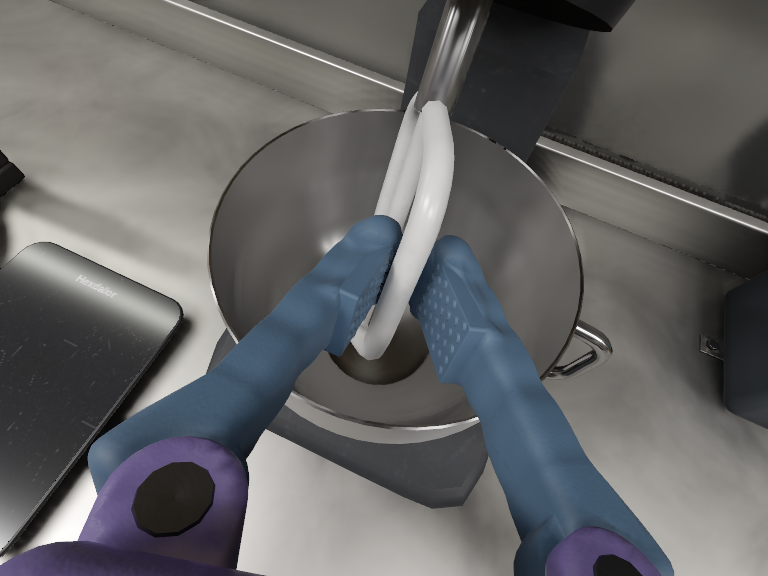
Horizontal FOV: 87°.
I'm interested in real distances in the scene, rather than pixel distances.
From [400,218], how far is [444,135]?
0.175 ft

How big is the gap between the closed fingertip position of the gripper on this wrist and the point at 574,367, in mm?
170

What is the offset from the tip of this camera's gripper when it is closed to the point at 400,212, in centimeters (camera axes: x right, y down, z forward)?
(-0.1, -2.1, 2.5)

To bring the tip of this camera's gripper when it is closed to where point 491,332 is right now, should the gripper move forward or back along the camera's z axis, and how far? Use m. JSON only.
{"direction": "back", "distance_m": 0.035}

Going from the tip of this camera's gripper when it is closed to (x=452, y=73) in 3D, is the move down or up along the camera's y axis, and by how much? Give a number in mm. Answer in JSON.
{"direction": "up", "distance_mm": 60}

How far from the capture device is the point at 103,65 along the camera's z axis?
526 mm

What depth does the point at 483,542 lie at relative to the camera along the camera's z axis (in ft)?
1.05

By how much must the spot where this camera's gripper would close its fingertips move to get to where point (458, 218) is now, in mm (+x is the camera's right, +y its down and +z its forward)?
(52, -47, 185)

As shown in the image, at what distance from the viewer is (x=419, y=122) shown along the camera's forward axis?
5.61 inches

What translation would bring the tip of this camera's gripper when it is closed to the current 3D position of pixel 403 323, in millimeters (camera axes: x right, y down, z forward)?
(9, 40, 215)

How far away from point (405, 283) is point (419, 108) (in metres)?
0.06

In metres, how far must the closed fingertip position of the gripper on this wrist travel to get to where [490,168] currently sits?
0.17

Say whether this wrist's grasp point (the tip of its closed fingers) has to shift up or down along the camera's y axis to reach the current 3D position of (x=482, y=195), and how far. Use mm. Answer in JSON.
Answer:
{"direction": "up", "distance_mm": 59}

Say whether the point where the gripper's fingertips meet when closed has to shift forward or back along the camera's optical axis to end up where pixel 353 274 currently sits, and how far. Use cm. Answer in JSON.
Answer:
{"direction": "back", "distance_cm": 3.3}

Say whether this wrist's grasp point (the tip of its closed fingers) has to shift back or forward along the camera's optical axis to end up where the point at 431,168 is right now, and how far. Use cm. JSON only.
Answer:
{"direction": "back", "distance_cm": 3.1}

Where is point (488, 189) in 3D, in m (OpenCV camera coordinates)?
(0.075, -0.070, 0.287)

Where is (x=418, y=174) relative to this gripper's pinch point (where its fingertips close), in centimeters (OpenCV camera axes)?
(0.5, -3.4, 1.7)

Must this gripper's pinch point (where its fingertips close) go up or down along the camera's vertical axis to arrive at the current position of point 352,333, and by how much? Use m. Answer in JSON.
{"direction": "down", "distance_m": 0.021}

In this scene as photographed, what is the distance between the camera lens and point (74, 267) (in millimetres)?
371

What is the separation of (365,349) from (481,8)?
111mm
